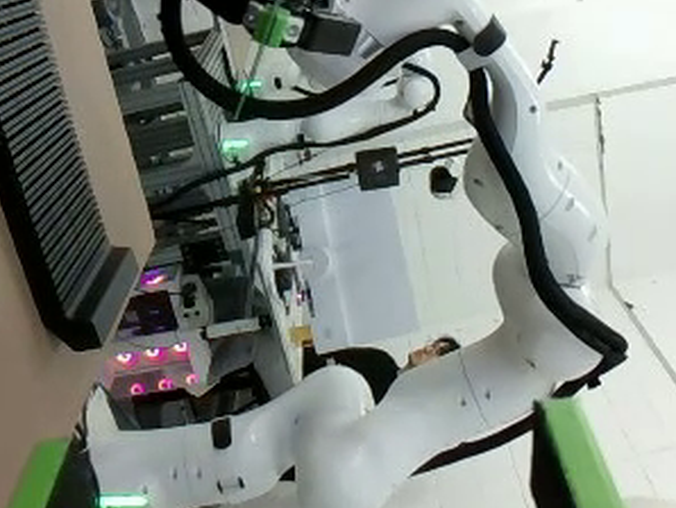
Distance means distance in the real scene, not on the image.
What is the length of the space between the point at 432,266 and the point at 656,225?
139.8 centimetres

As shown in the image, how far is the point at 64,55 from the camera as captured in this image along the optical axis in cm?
87.2

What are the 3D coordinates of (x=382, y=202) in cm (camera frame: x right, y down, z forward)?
(14.8, -16.9, 274.1)

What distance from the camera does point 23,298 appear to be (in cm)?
68.4

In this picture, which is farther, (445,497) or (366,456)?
(445,497)

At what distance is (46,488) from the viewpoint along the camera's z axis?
5.17 inches

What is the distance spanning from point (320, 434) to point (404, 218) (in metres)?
3.515

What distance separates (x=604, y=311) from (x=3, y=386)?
174.33 inches

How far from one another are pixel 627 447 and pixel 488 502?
0.697m

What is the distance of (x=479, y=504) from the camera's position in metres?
3.610

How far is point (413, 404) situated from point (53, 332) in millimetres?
435

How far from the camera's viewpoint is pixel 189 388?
10.016ft

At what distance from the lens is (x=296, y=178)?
8.727ft

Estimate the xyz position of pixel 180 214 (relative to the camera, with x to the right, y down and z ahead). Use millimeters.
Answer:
(-490, -122, 2527)

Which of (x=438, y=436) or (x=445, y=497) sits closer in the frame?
(x=438, y=436)

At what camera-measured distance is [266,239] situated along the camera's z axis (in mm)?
2728

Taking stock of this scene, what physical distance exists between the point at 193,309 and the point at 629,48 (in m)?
2.796

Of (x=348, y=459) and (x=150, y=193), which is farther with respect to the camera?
(x=150, y=193)

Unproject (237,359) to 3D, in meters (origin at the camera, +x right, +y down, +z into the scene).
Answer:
(-0.400, 0.424, 3.256)

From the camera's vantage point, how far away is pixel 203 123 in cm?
236.8

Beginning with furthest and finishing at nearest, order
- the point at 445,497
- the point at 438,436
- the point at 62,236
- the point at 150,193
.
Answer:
the point at 445,497
the point at 150,193
the point at 438,436
the point at 62,236

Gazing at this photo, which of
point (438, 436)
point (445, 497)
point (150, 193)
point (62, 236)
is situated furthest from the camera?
point (445, 497)

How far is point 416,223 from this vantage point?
4.486 metres
